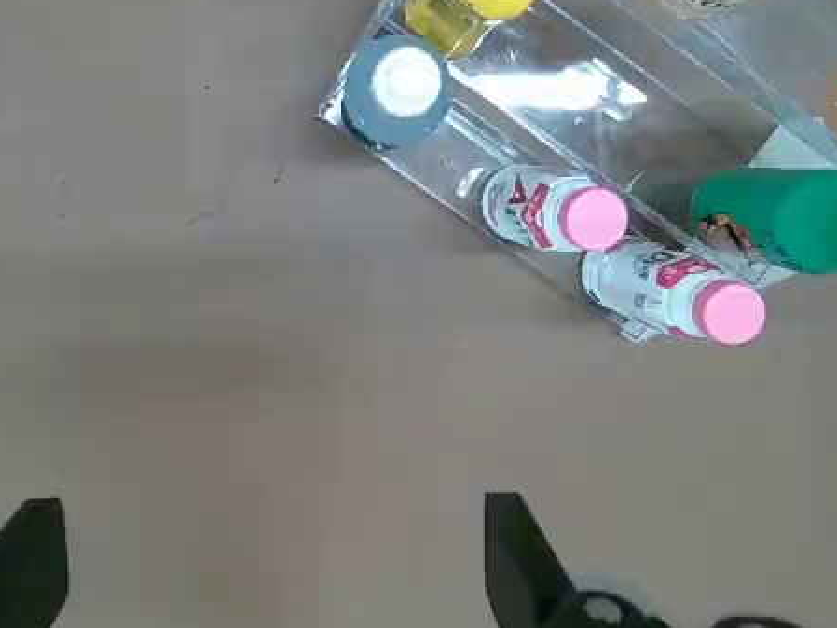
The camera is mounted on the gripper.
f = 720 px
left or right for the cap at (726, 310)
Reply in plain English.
Right!
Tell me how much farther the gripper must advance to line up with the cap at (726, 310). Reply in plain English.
Approx. 29.8 cm.
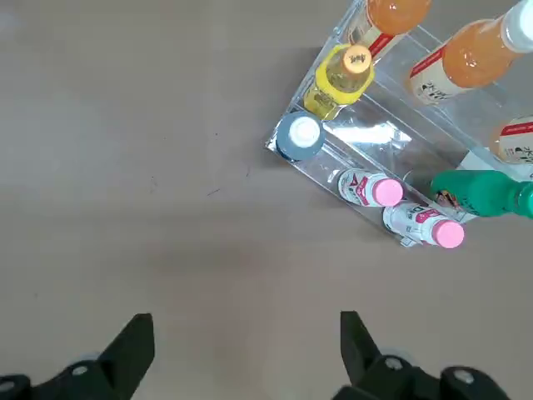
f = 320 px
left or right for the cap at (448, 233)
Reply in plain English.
Right!
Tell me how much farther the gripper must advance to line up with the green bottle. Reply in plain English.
Approx. 27.2 cm.
